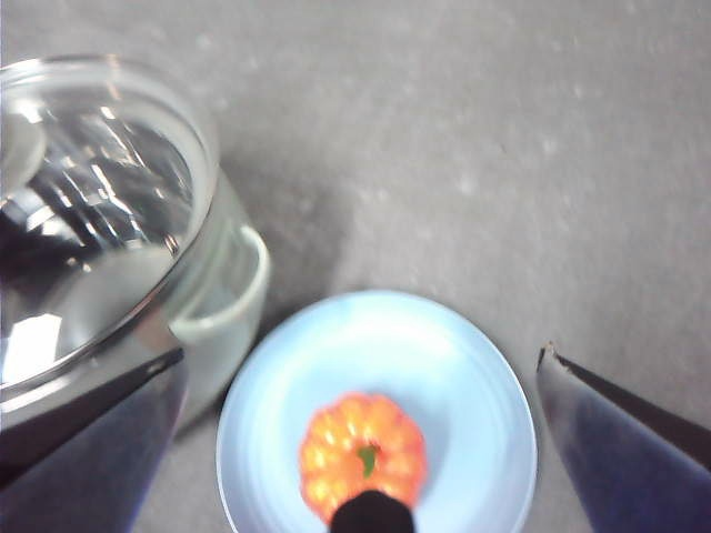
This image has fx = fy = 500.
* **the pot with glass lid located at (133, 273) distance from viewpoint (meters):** 0.397
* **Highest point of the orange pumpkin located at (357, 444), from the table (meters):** 0.059
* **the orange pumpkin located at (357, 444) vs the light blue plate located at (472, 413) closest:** orange pumpkin
